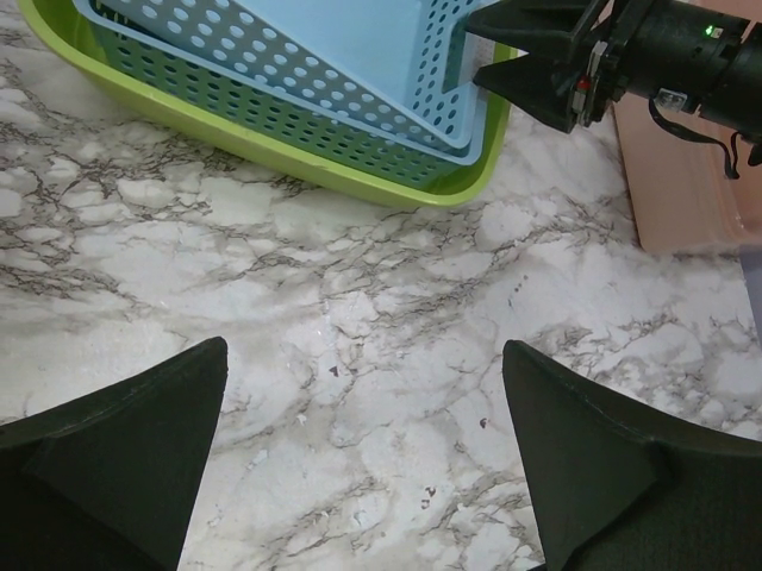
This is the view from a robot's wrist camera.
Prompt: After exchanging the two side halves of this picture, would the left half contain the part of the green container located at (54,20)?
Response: No.

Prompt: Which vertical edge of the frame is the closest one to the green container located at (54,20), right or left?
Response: Left.

